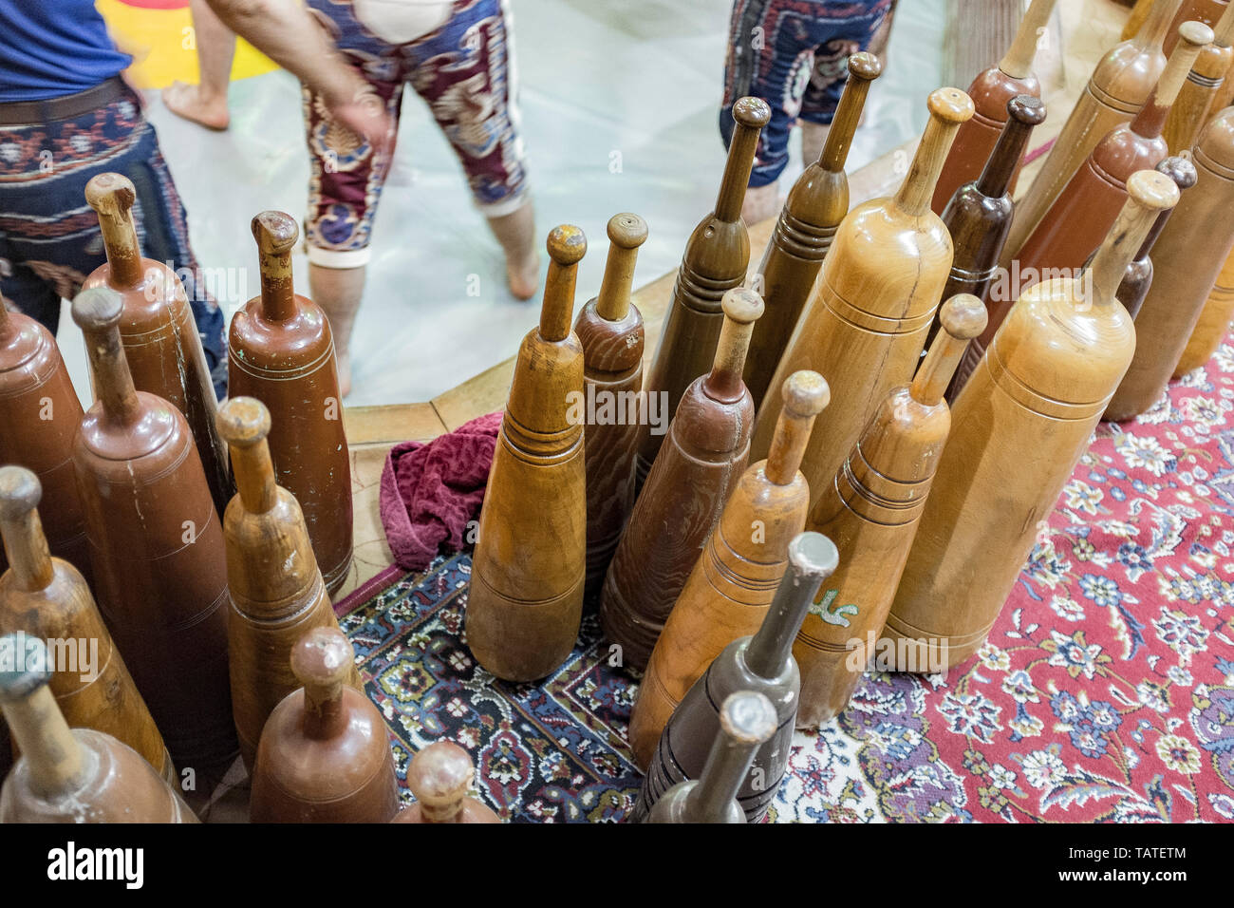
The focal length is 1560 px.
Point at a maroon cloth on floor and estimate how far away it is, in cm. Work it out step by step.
Pixel: (436, 491)
Endpoints: (395, 562), (498, 410)
Apparent size = sqrt((498 - 395)^2 + (562 - 410)^2) = 184 px
True size: about 26.7 cm
Distance from the camera = focal length * true size / apparent size = 1560 * 26.7 / 184 = 226.4 cm
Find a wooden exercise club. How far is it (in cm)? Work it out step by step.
Pixel: (1017, 441)
Endpoints: (902, 668), (1150, 171)
Apparent size = sqrt((1150 - 902)^2 + (668 - 171)^2) = 555 px
True size: about 66.4 cm
Distance from the camera = focal length * true size / apparent size = 1560 * 66.4 / 555 = 186.6 cm
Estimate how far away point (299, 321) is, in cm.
184.5
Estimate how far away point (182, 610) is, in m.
1.756
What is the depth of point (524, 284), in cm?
302.0
